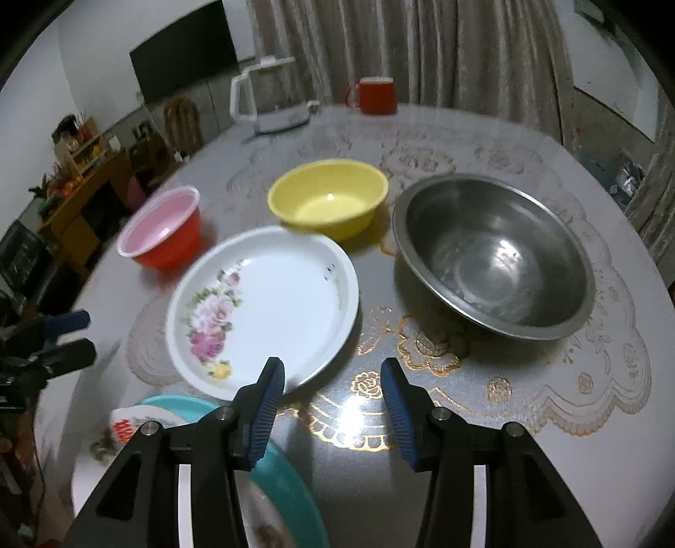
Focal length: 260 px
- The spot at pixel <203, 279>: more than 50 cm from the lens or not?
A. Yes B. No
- B. No
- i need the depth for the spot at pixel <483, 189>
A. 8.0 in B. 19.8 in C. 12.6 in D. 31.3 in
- A. 8.0 in
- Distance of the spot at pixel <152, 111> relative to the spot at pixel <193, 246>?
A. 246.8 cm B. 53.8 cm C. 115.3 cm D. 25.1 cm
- A. 246.8 cm
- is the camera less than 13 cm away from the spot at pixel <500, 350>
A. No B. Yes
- A. No
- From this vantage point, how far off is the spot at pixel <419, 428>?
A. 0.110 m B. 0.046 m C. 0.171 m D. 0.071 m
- D. 0.071 m
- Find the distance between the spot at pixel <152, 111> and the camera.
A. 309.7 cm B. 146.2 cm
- B. 146.2 cm
